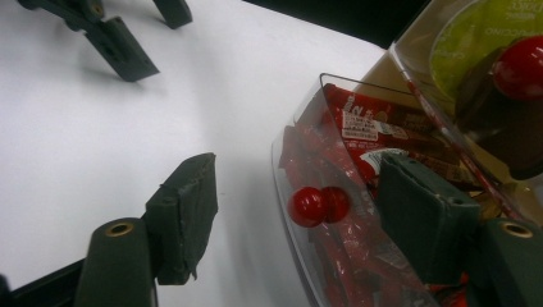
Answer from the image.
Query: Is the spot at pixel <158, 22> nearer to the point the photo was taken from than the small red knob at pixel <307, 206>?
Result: no
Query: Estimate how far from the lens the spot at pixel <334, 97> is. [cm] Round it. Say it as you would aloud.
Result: fifteen centimetres
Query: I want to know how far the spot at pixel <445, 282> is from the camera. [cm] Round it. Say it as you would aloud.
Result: seven centimetres
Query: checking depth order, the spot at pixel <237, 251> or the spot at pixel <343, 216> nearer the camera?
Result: the spot at pixel <343, 216>
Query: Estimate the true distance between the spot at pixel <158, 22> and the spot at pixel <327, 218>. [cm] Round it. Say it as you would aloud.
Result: twenty-three centimetres
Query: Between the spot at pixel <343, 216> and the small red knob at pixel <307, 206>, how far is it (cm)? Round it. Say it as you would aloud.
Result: two centimetres
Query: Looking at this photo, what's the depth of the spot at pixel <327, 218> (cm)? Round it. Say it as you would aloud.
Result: twelve centimetres
